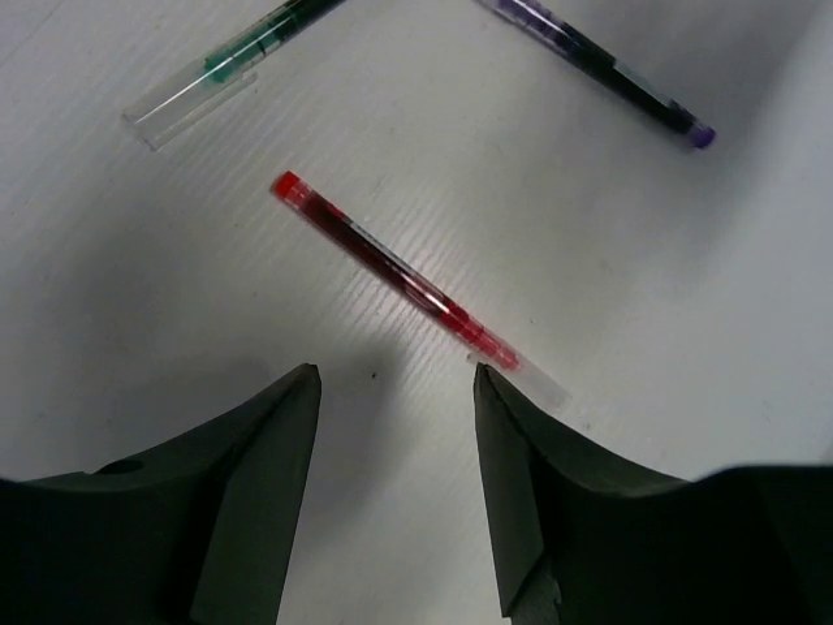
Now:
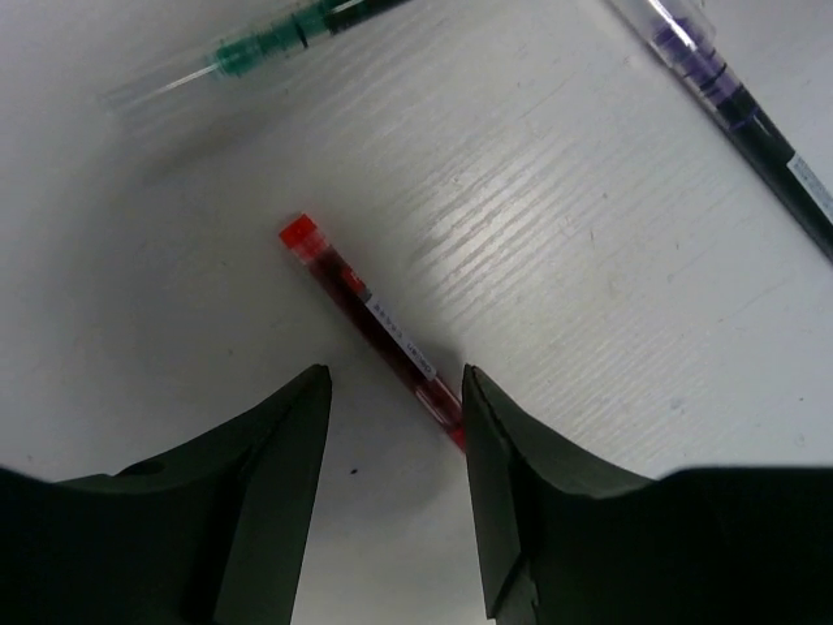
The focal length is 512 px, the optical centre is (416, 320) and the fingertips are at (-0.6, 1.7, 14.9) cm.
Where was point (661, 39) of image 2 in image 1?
[503, 4]
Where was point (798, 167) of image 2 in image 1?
[621, 68]
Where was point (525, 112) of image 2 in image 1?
[426, 75]
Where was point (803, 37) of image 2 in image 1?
out of view
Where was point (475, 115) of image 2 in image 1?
[392, 83]
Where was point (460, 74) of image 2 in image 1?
[374, 57]
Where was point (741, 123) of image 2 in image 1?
[573, 47]
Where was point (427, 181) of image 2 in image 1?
[370, 135]
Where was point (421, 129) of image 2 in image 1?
[357, 100]
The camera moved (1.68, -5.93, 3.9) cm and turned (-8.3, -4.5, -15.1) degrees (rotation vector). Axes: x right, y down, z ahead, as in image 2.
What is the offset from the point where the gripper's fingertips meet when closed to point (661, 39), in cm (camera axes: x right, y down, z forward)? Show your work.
Match in image 1: (503, 4)
Lens distortion: small
Without the rotation = (503, 4) rotated by (8.3, 4.5, 15.1) degrees = (658, -73)
Shift in y = -73 − 39 = -112 px
Pixels from centre = -73 − 320 = -393 px
Depth = (focal length × move down − pixels from centre × move ahead) ÷ shift = (512 × (-5.93) − (-393) × 3.9) ÷ (-112) = (-3036.16 − (-1532.7)) ÷ (-112) = -1503.46 ÷ (-112) = 13.4 cm
Right of the camera ≈ 6.6 cm
Down from the camera ≈ -7.4 cm
From the fingertips = (right, down, depth) − fingertips = (6.6, -7.4, 13.4) − (-0.6, 1.7, 14.9) = (7.2, -9.1, -1.5) cm
Between the fingers? no
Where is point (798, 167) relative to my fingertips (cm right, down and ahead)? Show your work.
Match in image 1: (621, 68)
Lens distortion: small
Without the rotation = (621, 68) rotated by (8.3, 4.5, 15.1) degrees = (766, 34)
Shift in y = 34 − 167 = -133 px
Pixels from centre = 34 − 320 = -286 px
Depth = (focal length × move down − pixels from centre × move ahead) ÷ shift = (512 × (-5.93) − (-286) × 3.9) ÷ (-133) = (-3036.16 − (-1115.4)) ÷ (-133) = -1920.76 ÷ (-133) = 14.4 cm
Right of the camera ≈ 10.9 cm
Down from the camera ≈ -4.4 cm
From the fingertips = (right, down, depth) − fingertips = (10.9, -4.4, 14.4) − (-0.6, 1.7, 14.9) = (11.5, -6.1, -0.5) cm
Between the fingers? no
